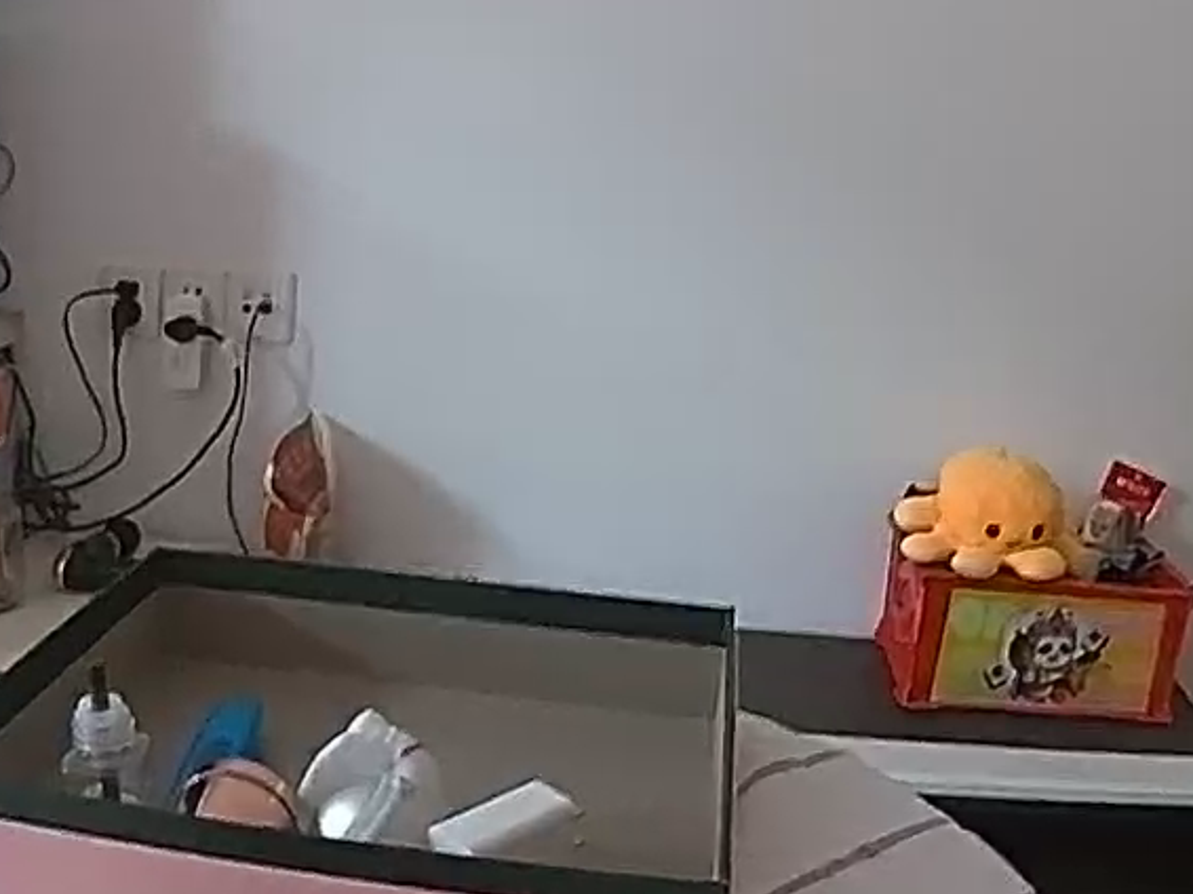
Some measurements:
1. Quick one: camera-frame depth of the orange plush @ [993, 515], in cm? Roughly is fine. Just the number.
131
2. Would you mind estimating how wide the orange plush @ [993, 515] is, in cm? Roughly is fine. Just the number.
19
